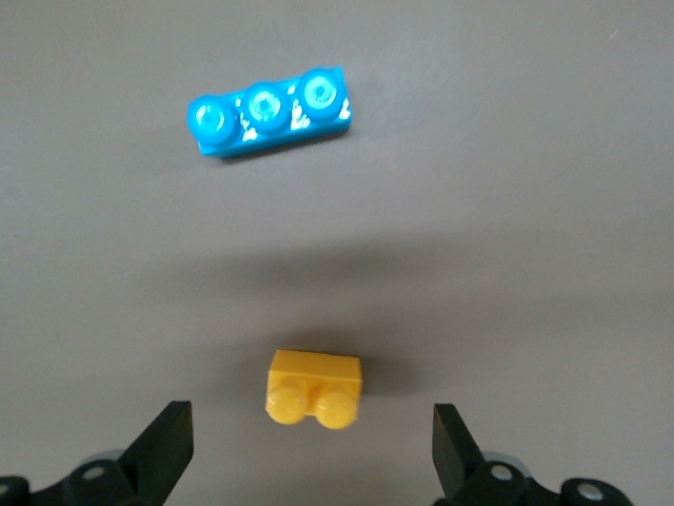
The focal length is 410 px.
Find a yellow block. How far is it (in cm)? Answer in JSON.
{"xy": [313, 387], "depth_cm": 27.4}
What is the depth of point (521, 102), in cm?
27.9
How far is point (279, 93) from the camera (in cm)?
23.1
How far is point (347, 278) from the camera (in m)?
0.298
